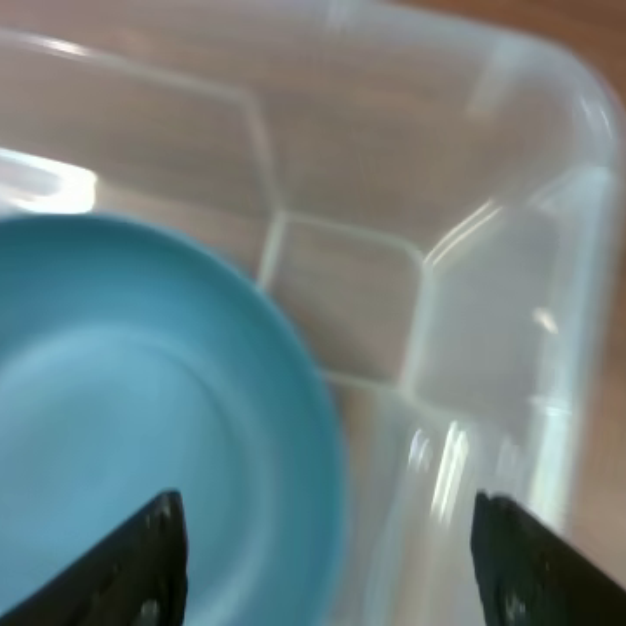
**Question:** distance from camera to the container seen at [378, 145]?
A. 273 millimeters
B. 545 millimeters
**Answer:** A. 273 millimeters

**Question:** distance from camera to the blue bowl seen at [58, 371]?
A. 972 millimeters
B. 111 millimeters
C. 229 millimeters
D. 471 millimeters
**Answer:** C. 229 millimeters

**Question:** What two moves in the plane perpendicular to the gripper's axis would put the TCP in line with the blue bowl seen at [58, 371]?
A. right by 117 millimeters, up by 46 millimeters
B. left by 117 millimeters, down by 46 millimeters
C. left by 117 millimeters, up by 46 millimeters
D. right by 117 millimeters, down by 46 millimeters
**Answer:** B. left by 117 millimeters, down by 46 millimeters

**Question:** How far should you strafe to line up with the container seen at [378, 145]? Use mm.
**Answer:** right by 15 millimeters

